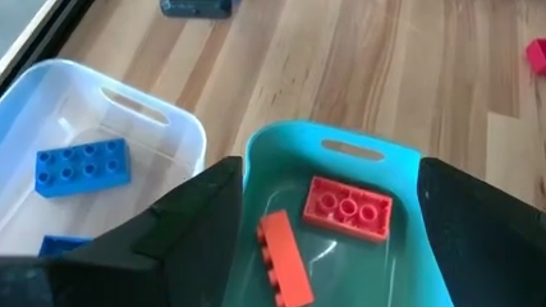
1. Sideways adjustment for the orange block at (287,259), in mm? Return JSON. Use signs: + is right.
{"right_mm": -20}
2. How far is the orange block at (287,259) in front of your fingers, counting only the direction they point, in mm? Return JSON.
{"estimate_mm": 133}
